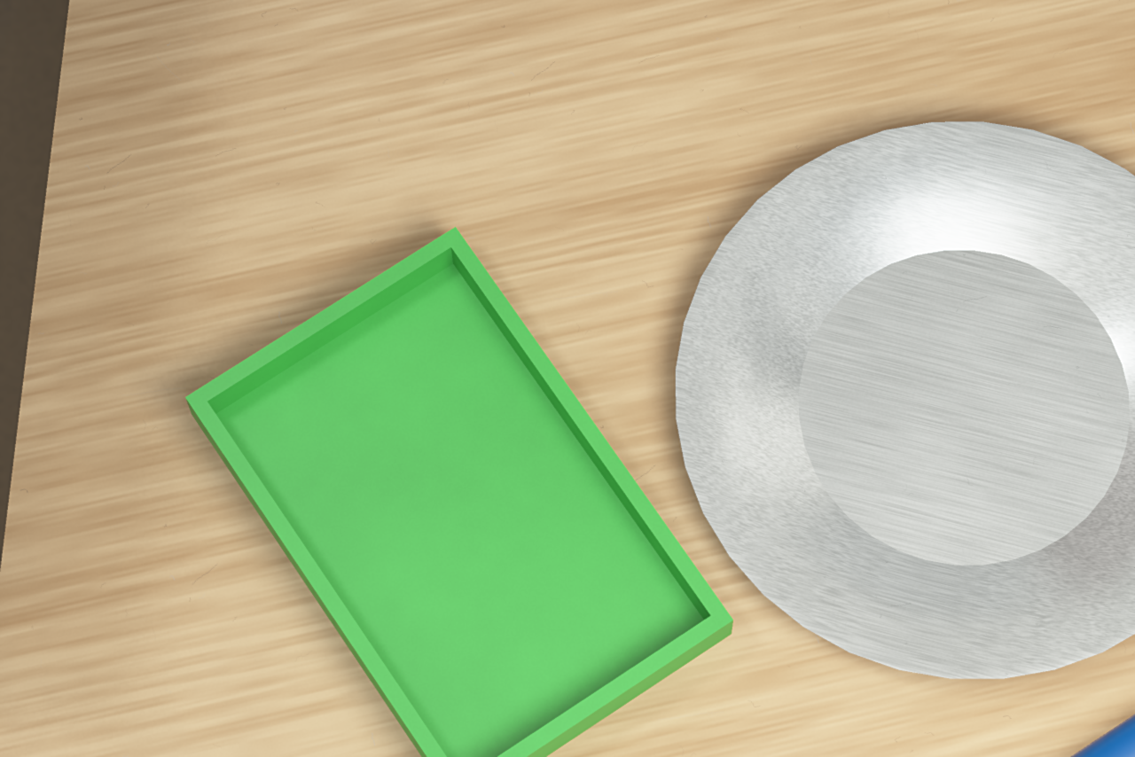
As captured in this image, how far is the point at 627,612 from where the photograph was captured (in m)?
1.317

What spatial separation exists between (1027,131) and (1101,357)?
0.087 m

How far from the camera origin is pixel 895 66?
1383 mm

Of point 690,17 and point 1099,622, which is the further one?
point 690,17

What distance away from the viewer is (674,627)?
1315 millimetres

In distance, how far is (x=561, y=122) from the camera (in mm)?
1377

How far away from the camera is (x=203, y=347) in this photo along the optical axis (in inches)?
53.21

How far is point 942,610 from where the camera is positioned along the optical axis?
130.7 centimetres

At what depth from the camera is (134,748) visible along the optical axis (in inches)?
51.44

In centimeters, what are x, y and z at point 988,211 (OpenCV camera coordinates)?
(15.4, -6.1, 135.5)

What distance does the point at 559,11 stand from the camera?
1.391 meters

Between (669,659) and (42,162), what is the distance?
29.6cm

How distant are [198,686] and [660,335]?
21.0cm

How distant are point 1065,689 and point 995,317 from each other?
139 millimetres

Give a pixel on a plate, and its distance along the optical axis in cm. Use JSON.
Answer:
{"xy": [927, 399], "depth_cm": 133.9}

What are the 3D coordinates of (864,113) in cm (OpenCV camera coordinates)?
(11.1, -9.9, 137.7)
